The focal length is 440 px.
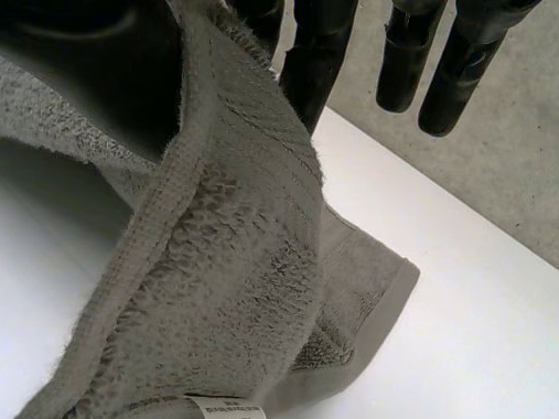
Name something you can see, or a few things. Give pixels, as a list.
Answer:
- towel [227,275]

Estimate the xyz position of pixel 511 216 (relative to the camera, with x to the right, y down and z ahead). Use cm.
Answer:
(32.9, 1.1, 62.4)

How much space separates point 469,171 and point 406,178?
0.309 feet

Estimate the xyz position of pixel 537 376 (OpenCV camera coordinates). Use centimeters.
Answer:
(24.7, 16.0, 41.3)

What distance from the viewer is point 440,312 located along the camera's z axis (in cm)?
42.6

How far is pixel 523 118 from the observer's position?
1.927ft

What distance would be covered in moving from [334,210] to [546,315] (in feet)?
0.894

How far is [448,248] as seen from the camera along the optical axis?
0.521m

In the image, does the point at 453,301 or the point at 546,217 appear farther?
the point at 546,217

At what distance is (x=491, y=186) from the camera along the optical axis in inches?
24.74

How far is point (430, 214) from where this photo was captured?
1.866 feet

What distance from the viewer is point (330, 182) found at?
0.520 metres

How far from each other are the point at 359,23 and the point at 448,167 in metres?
0.251

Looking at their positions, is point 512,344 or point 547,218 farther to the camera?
point 547,218

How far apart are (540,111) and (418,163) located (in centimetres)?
17.0

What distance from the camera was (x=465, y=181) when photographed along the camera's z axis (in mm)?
644

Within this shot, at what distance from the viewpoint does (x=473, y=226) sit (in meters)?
0.598
